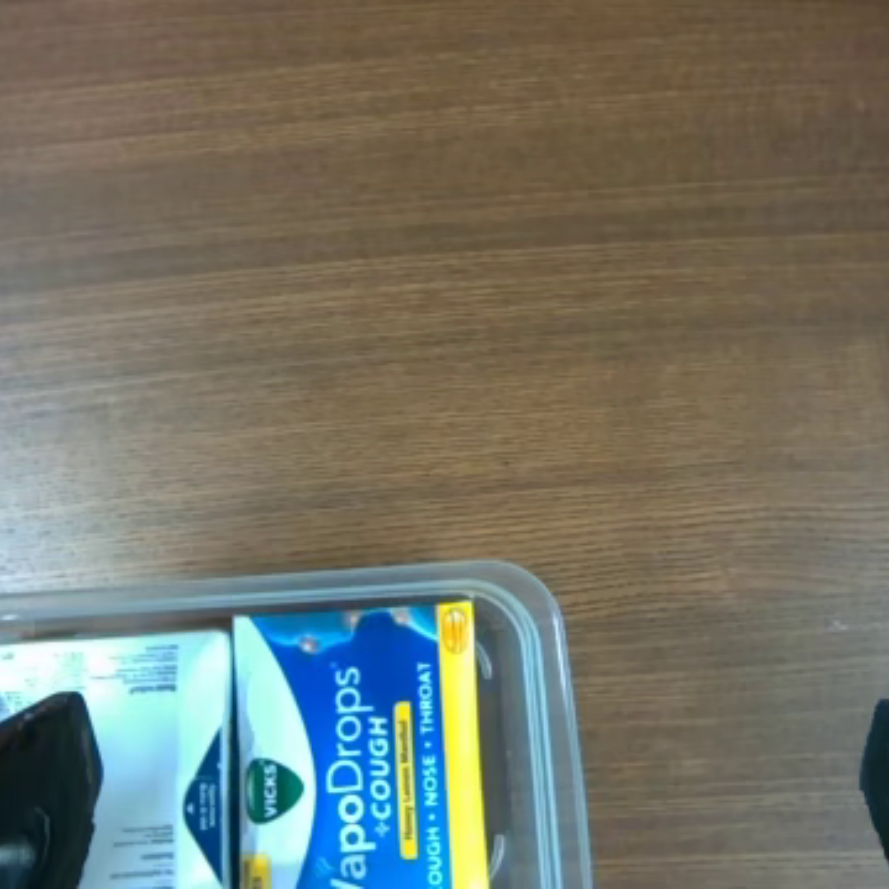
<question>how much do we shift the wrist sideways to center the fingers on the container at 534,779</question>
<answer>1.1 cm to the right</answer>
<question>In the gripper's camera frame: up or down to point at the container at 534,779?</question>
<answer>Down</answer>
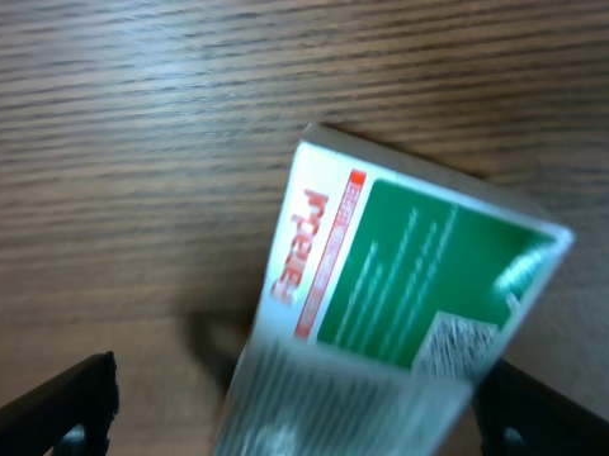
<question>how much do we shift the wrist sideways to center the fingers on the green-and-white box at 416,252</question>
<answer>2.3 cm to the right</answer>
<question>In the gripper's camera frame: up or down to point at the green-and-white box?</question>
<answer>Up</answer>
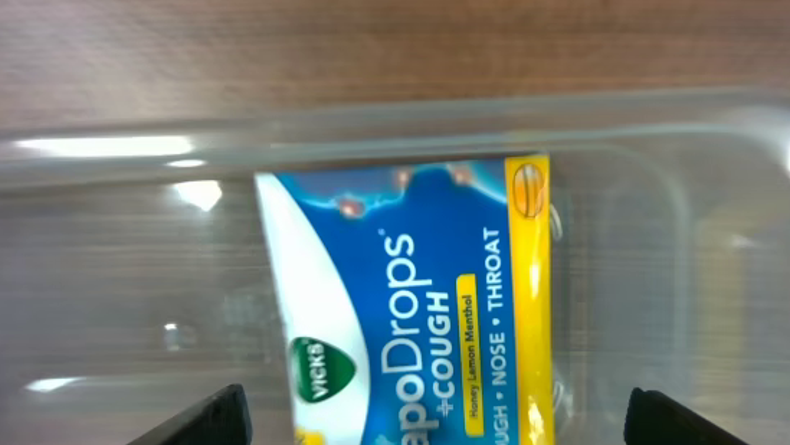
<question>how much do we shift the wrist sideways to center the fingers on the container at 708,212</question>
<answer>9.1 cm to the right</answer>
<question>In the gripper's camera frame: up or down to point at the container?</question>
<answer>Up</answer>
